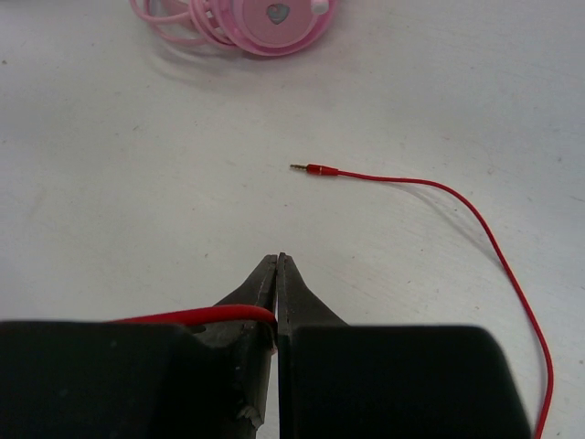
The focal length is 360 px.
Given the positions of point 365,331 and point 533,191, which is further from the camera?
point 533,191

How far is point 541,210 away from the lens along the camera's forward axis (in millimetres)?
244

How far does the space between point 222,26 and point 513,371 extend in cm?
31.9

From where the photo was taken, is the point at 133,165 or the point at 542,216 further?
the point at 133,165

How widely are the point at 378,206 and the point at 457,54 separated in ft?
0.490

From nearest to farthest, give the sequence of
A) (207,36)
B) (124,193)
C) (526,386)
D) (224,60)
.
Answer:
(526,386) < (207,36) < (124,193) < (224,60)

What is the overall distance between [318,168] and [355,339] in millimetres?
253

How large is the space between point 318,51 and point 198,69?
113mm

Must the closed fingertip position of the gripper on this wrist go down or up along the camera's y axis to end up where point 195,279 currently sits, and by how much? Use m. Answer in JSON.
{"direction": "down", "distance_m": 0.025}

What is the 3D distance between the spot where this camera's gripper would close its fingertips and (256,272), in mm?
26

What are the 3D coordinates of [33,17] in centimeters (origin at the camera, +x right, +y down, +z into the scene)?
(-29.4, -23.4, 40.1)

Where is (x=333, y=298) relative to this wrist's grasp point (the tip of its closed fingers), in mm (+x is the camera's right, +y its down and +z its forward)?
(34, 35, 101)

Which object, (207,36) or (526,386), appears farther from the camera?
(207,36)

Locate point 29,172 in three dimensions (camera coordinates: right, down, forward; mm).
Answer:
(-248, -50, 334)

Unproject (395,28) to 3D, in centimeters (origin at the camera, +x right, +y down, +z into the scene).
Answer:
(9.0, -17.2, 31.2)

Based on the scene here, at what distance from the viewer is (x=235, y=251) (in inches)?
10.77

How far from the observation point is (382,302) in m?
0.244

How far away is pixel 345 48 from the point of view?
31.4 cm

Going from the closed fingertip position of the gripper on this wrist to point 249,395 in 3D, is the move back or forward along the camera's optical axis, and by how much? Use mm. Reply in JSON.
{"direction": "back", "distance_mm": 90}

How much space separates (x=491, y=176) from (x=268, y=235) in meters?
0.169

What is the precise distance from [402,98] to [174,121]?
0.199 m

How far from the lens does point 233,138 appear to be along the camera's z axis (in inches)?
12.03

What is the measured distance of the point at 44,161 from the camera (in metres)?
0.334

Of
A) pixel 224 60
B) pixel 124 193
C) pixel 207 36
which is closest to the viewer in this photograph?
pixel 207 36

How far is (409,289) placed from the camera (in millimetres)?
243

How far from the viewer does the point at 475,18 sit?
0.987 feet

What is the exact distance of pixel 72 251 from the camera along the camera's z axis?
299 mm
